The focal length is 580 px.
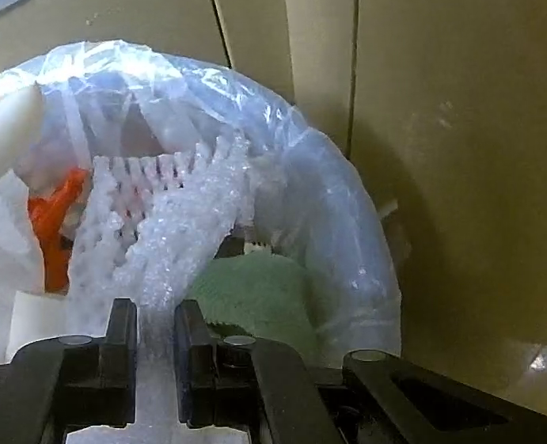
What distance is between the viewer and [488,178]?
0.706ft

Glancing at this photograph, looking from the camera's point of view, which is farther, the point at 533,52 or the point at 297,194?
the point at 297,194

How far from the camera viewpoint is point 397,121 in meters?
0.28

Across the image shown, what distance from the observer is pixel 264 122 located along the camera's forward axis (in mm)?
235

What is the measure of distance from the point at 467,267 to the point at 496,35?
0.437ft

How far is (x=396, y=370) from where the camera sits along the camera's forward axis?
3.55 inches

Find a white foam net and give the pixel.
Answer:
(180, 219)

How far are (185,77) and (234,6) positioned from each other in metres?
0.10

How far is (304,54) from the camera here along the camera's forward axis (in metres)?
0.36

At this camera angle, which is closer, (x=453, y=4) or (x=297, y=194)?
(x=453, y=4)

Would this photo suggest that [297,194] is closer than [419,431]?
No

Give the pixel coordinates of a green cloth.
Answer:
[260,298]

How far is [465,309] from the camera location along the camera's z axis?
292 mm

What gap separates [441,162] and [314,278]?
0.248 feet

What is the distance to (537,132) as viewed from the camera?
0.558ft

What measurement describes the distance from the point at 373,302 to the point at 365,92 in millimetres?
133

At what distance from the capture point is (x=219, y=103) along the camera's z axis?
0.24 metres

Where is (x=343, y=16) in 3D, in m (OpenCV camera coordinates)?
(0.036, -0.098, 0.274)

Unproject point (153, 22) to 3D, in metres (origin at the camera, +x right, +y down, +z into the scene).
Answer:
(-0.062, -0.107, 0.298)
